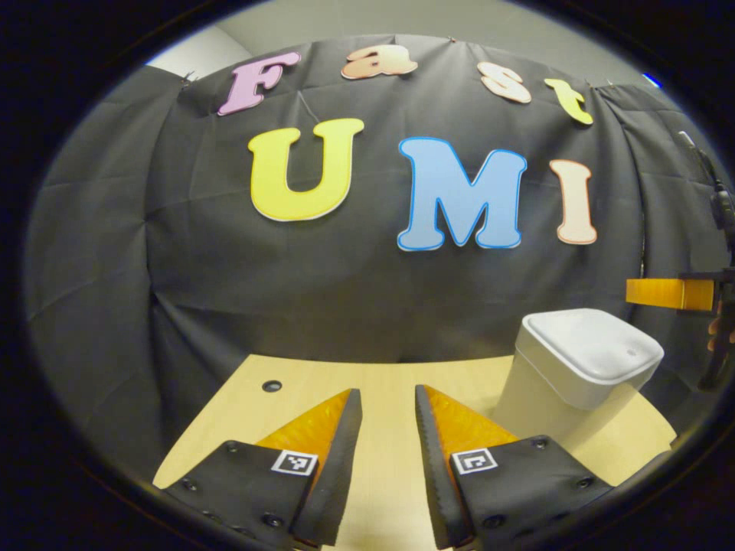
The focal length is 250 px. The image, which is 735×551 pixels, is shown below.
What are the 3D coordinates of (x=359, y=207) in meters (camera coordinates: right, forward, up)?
(-0.022, 0.584, 0.189)

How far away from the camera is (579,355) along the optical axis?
7.91 inches

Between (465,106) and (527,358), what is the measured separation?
28.61 inches

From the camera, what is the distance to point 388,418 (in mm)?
471

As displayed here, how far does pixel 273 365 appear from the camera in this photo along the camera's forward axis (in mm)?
676

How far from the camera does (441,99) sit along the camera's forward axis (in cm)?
50.1

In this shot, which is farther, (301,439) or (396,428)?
(396,428)

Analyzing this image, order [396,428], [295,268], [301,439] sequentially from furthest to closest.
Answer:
[295,268] → [396,428] → [301,439]

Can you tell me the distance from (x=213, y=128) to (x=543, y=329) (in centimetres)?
102.5

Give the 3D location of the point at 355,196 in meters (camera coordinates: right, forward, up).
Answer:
(-0.032, 0.578, 0.222)

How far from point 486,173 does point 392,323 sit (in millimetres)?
529

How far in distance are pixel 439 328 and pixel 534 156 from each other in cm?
65.4

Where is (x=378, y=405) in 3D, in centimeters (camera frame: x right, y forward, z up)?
(2.1, 52.0, -35.8)

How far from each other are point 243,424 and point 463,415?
0.558 m

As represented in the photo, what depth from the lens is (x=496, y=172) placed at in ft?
1.762

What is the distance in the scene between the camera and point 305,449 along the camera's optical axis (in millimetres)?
74

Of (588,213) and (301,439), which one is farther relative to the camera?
(588,213)

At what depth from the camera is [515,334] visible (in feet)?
2.133

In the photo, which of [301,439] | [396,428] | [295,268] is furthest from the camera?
[295,268]

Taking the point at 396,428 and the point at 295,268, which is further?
the point at 295,268

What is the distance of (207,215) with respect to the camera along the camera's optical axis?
0.592 metres

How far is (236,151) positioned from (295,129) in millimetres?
185

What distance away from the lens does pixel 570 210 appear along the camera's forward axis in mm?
532
